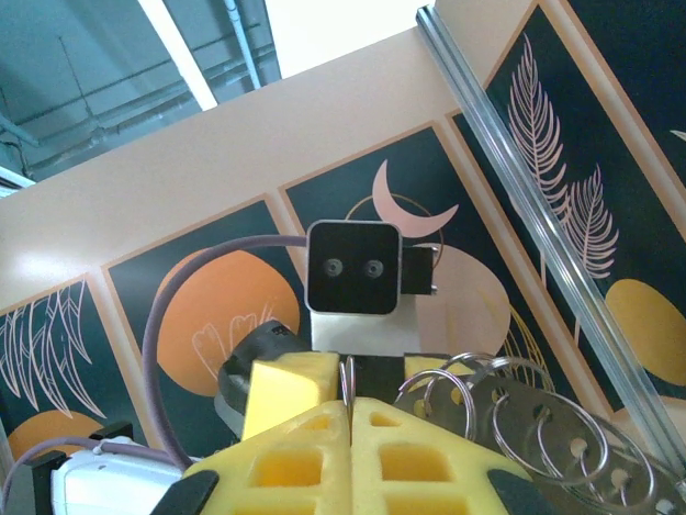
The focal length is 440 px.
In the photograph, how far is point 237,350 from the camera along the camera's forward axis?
26.5 centimetres

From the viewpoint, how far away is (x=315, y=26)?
5.562 feet

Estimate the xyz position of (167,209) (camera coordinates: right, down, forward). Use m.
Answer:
(-0.320, -0.088, 0.788)

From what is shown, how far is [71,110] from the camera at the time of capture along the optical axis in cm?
290.4

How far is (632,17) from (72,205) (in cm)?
88.5

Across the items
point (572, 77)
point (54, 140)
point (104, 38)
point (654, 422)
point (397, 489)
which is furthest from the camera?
point (54, 140)

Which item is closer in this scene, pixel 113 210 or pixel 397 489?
pixel 397 489

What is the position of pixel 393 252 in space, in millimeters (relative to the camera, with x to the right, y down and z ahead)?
(22, -2, 192)

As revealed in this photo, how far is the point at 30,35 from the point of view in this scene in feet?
7.985

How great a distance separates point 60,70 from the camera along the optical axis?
2713 mm

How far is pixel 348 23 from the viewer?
136.1 cm

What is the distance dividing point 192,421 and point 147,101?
2.798 m

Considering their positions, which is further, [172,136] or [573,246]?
[172,136]

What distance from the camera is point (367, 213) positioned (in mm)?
802

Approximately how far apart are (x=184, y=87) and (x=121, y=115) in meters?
0.469

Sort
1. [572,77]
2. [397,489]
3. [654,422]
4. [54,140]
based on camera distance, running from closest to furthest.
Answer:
[397,489]
[572,77]
[654,422]
[54,140]

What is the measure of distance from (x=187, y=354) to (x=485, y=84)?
72.5cm

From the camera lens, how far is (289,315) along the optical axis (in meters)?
0.766

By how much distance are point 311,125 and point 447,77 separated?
283 mm

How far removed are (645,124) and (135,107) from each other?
10.224 feet

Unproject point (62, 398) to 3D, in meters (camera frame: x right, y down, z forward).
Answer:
(-0.482, 0.241, 0.732)

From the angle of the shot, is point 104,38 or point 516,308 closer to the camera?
point 516,308

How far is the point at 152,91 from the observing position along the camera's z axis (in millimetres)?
2951
